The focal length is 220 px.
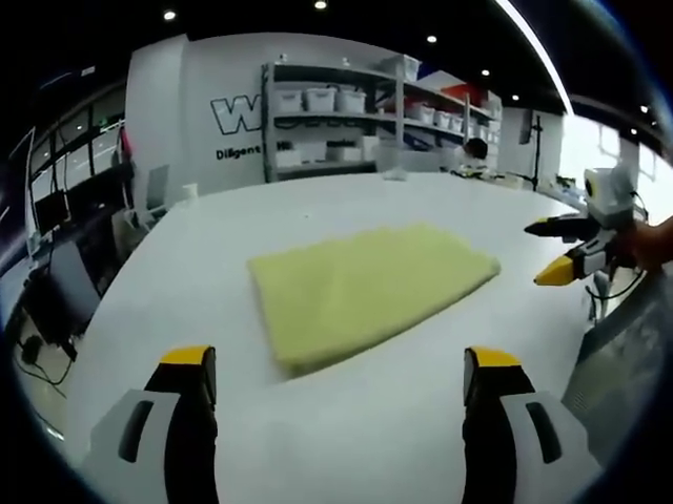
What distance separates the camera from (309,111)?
1833 mm

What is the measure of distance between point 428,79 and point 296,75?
8.475ft

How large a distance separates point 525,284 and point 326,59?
124.09 inches

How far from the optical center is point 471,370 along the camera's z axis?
0.264 ft

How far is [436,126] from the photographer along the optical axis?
8.598 ft

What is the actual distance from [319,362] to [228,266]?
24.2 centimetres

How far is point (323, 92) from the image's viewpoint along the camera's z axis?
181.0 centimetres

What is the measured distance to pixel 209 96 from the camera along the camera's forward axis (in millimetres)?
1755

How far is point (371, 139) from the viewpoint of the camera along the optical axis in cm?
235.8

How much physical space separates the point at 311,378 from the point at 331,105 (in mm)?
2350

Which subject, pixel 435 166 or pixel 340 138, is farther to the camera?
pixel 340 138

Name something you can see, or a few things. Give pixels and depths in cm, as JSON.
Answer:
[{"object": "broad white table", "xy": [347, 441], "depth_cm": 12.1}]

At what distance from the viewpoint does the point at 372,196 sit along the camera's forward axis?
2.364 feet

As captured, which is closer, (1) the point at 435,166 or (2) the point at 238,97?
(1) the point at 435,166

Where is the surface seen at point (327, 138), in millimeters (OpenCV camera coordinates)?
(-171, -1470, 2634)

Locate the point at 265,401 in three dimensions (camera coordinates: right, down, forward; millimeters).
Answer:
(-64, 127, 150)

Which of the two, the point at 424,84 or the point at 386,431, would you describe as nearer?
the point at 386,431

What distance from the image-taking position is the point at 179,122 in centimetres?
165.2
